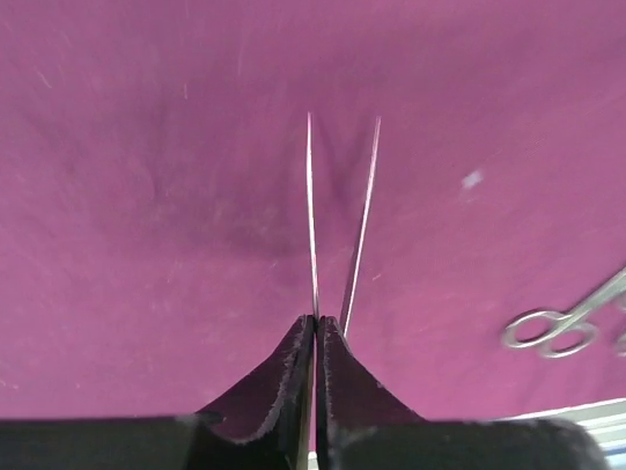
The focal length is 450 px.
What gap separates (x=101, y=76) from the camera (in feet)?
0.401

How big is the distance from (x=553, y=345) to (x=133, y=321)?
0.206m

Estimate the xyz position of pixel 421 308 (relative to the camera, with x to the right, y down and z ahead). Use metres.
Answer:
(0.048, 0.033, 0.197)

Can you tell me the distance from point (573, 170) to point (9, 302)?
0.214 meters

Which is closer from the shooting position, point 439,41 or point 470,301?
point 439,41

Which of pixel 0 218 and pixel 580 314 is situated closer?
pixel 0 218

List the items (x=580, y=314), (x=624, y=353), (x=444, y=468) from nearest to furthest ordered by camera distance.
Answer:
(x=444, y=468) → (x=580, y=314) → (x=624, y=353)

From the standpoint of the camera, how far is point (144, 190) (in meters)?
0.147

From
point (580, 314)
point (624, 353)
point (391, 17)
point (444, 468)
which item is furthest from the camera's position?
point (624, 353)

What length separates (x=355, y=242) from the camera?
0.168 m

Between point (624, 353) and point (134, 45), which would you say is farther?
point (624, 353)

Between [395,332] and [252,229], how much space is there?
0.090 m

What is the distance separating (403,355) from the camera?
0.223 m

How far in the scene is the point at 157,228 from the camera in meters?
0.158

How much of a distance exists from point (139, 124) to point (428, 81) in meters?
0.083

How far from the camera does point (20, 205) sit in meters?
0.148

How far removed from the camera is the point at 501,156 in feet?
0.478

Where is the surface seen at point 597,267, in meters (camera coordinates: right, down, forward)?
(0.124, 0.014, 0.188)

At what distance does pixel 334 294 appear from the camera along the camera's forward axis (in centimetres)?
18.7

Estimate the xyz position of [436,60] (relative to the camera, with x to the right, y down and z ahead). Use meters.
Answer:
(0.034, -0.048, 0.123)

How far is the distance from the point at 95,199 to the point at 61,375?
11.2cm

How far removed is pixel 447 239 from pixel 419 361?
0.086 metres

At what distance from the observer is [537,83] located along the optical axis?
12.9 cm
